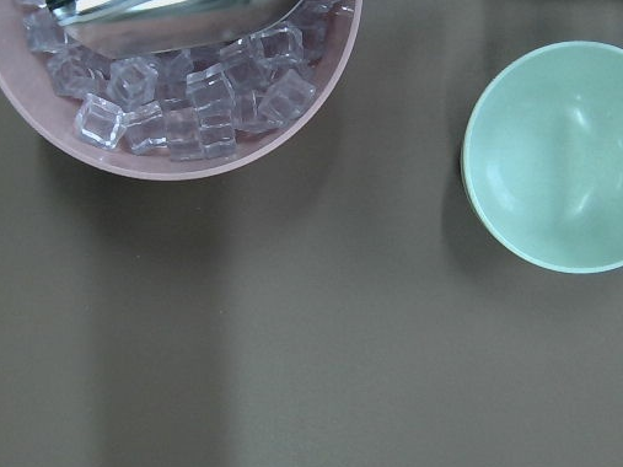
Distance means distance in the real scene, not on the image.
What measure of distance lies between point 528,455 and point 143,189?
0.321m

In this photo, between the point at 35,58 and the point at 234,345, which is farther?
the point at 234,345

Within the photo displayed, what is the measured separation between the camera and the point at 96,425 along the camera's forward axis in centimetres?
38.7

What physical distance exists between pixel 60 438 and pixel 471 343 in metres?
0.288

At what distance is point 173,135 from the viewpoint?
1.094ft

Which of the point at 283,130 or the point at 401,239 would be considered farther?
the point at 401,239

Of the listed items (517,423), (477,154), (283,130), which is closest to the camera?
(283,130)

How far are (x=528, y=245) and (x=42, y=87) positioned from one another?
1.004ft

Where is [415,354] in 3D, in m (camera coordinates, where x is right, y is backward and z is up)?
(0.071, -0.395, -0.083)

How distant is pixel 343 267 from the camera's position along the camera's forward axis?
1.284 ft

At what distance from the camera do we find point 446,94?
0.392m

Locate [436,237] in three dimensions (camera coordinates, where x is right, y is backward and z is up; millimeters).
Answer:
(86, -394, -3)

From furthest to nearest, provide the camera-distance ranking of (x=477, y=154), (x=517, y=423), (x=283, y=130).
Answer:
(x=517, y=423)
(x=477, y=154)
(x=283, y=130)

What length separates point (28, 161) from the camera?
37.9 cm

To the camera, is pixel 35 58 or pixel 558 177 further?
pixel 558 177

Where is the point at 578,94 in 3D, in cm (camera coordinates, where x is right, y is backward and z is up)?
(17.3, -37.3, 9.1)

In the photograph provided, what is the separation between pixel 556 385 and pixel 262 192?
24.1 centimetres

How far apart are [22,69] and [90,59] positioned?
3.8cm

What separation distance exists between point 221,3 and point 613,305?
325 mm

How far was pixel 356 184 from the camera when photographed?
390 millimetres

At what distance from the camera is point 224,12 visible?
0.293 m

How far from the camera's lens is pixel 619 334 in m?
0.401

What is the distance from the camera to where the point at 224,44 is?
0.323 m
